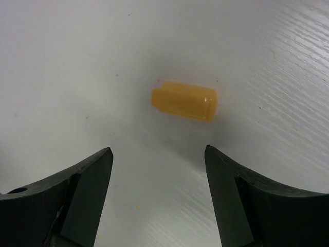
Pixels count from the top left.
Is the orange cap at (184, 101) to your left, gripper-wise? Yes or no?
No.
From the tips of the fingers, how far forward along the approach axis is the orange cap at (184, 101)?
26 millimetres.
